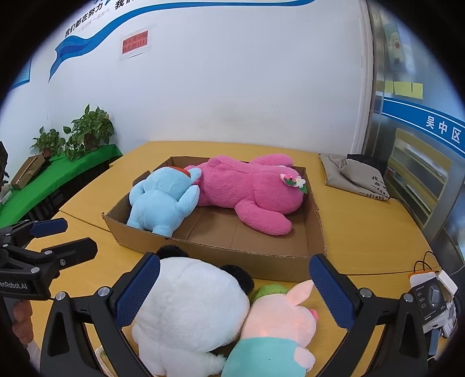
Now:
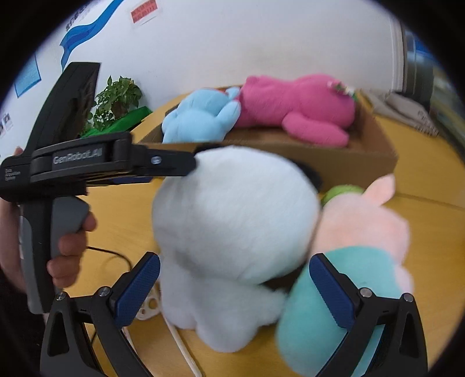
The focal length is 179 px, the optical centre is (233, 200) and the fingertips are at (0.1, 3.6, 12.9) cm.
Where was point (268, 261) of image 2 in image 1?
[211, 343]
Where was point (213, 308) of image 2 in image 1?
[179, 364]
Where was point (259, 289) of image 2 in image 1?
[207, 355]
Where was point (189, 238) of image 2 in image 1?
[162, 329]
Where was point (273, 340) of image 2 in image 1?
out of view
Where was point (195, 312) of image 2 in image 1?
[166, 365]
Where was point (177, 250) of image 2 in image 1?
[153, 330]
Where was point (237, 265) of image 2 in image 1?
[192, 345]
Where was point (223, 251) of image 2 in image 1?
[184, 338]
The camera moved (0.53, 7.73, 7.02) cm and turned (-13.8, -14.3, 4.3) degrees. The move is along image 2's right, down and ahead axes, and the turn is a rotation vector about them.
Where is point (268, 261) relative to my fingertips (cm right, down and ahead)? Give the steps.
Same point in image 1: (211, 343)
Lens distortion: too large to triangulate
Depth ≈ 11.8 cm
Right of the camera ≈ 2.4 cm
Down from the camera ≈ 4.2 cm
Offset = (right, down, depth) − fingertips = (2.4, 4.2, 11.8) − (0.1, 3.6, 12.9) = (2.3, 0.6, -1.1) cm
Would the fingertips close on that exact spot? maybe
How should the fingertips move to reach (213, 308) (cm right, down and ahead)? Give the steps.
Same point in image 1: (179, 364)
Lens distortion: too large to triangulate
Depth ≈ 12.8 cm
Right of the camera ≈ -1.7 cm
Down from the camera ≈ 8.9 cm
Offset = (right, down, depth) − fingertips = (-1.7, 8.9, 12.8) − (0.1, 3.6, 12.9) = (-1.8, 5.3, -0.1) cm
Would the fingertips close on that exact spot? no
